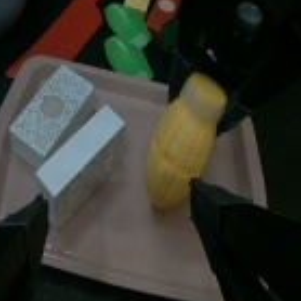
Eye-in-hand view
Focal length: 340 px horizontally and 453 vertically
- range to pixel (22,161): 27.0 cm
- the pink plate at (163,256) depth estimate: 25.6 cm
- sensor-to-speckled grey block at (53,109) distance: 27.2 cm
